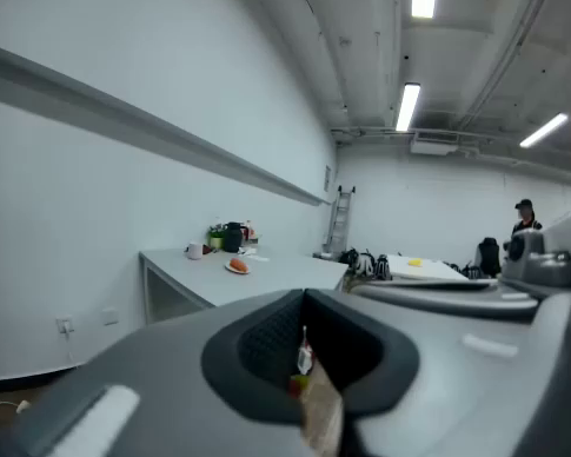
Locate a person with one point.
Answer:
(525,217)

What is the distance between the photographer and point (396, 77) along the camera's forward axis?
5.348 ft

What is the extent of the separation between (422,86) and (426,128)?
3.142 ft

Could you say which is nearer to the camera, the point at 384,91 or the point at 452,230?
the point at 384,91

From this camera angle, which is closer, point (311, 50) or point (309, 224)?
point (311, 50)

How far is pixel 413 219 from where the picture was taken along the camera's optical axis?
131.97 inches

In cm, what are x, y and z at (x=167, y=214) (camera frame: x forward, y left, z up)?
(102.9, 74.9, 6.7)

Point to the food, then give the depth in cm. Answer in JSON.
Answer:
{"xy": [236, 265], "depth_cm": 94.9}

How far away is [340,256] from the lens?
11.833 feet

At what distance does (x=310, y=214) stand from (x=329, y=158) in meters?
1.347

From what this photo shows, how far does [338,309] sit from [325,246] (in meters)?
4.206

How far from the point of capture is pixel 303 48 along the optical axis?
5.003 ft

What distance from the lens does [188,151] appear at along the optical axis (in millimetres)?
1051

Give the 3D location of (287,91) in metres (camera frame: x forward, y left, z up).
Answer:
(1.692, -0.005, 1.584)

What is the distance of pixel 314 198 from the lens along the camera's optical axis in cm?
321.0

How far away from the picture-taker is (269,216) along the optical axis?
206.6 centimetres

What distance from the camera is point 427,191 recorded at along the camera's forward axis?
10.494 ft

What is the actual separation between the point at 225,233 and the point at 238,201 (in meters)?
0.396

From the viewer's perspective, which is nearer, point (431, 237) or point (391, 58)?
point (391, 58)
